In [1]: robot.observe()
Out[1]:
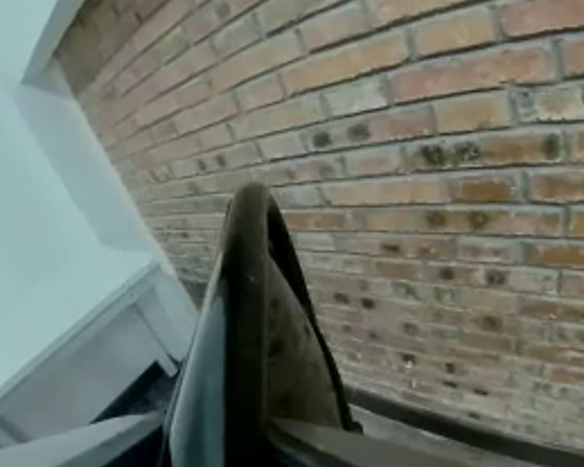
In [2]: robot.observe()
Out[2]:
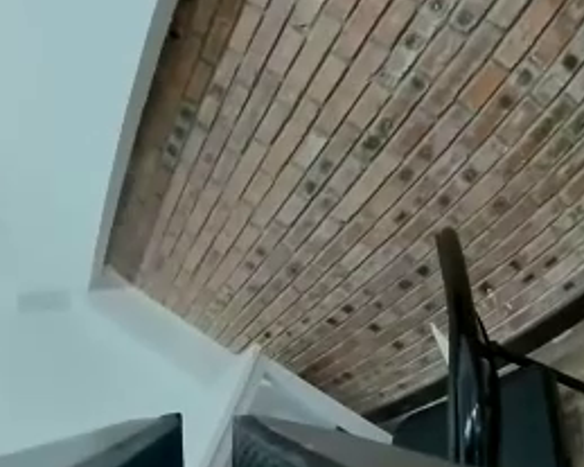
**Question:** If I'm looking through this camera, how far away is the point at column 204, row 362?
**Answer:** ~131.4 cm

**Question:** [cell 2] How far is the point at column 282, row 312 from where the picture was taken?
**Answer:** ~118.4 cm

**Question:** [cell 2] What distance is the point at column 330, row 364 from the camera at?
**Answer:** ~126.1 cm

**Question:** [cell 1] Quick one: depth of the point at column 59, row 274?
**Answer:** ~95.1 cm

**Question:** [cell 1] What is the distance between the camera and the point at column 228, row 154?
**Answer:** ~75.8 cm

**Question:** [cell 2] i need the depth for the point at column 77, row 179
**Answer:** ~90.7 cm

